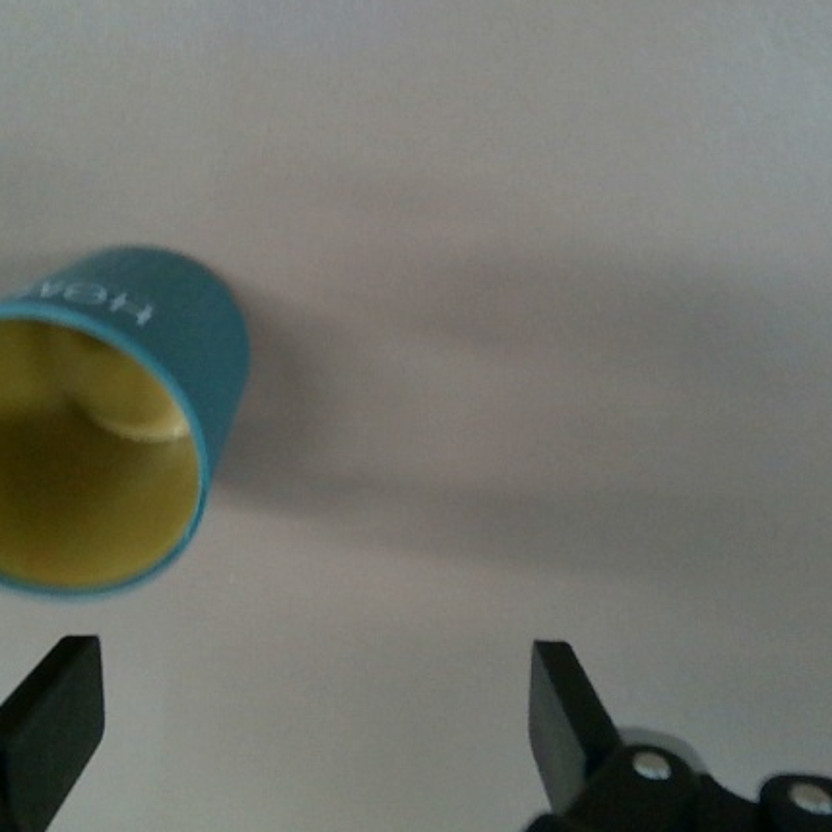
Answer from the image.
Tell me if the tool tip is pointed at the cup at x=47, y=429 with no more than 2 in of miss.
No.

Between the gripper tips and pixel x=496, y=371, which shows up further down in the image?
The gripper tips.

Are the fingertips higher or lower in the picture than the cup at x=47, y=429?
Lower.

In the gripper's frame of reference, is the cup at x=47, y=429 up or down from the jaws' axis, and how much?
Up: 1.3 in.

